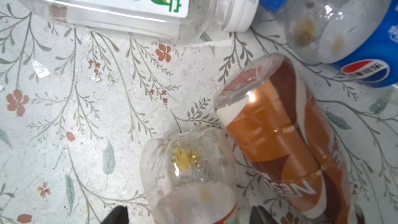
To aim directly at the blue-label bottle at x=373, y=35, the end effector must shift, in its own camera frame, up.
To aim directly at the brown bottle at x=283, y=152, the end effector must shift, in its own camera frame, up.
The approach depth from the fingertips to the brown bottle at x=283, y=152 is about 2.7cm.
